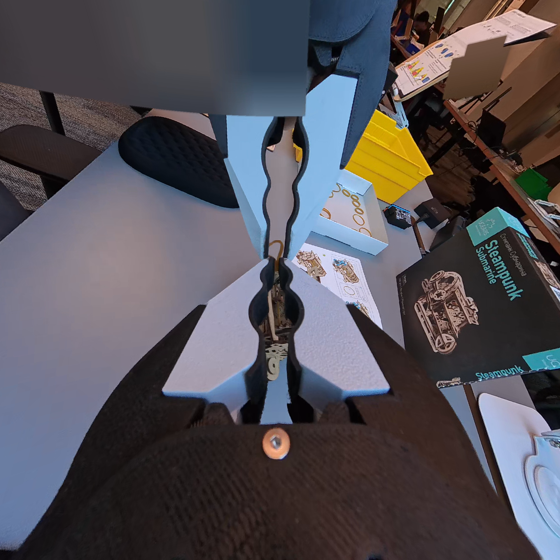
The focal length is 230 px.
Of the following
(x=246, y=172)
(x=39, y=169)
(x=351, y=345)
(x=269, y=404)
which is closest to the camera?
(x=351, y=345)

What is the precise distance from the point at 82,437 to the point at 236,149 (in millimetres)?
220

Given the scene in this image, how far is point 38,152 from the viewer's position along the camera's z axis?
383mm

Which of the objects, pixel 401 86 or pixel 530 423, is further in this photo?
pixel 401 86

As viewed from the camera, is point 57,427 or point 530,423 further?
point 530,423

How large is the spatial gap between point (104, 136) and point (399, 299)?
1.656 m

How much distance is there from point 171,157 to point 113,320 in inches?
9.06

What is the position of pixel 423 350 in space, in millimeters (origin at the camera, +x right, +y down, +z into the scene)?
(193, 95, 315)

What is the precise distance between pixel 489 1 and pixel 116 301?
317.96 inches

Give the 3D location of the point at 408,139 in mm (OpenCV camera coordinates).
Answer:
(321, -351, 588)

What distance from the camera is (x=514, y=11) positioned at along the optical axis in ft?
2.896

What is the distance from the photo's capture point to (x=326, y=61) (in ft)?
0.367

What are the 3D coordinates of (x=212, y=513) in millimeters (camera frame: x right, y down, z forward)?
(-12, 41, 41)

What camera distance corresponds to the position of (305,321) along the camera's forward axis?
0.087 meters

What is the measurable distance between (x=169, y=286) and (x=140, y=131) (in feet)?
0.765

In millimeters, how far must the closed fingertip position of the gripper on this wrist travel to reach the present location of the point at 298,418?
172

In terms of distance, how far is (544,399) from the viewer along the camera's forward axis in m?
0.955

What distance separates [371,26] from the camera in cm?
10.7

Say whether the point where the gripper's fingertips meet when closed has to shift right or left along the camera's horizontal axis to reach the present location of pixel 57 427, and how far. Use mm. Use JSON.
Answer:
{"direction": "left", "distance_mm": 154}

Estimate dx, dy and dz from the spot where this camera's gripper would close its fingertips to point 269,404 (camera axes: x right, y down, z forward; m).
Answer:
(-0.009, 0.135, 0.076)

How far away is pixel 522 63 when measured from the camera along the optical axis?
4.969m

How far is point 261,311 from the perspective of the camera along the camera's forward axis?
0.104 m

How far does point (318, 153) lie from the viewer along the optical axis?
0.126m

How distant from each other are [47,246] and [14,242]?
0.022 metres

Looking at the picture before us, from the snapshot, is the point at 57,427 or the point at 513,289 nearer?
the point at 57,427

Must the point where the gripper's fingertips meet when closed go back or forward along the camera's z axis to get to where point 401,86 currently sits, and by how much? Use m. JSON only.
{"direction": "forward", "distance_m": 0.806}

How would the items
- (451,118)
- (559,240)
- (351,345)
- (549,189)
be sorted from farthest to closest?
(451,118) > (549,189) > (559,240) > (351,345)
